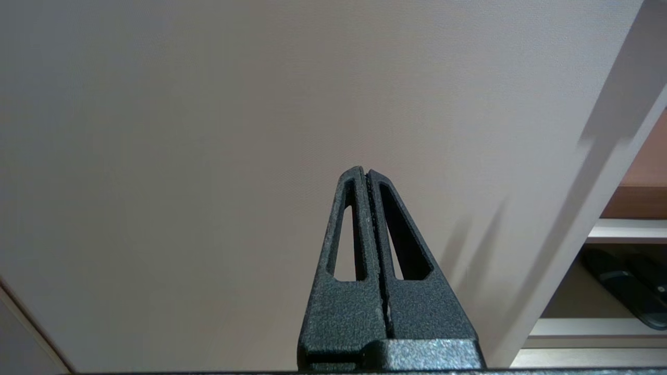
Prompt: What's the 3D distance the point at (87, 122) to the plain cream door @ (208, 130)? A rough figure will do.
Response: 6 inches

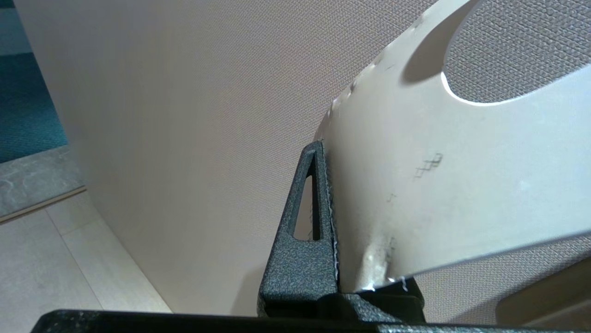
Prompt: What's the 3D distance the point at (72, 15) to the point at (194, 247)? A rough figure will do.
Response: 14 inches

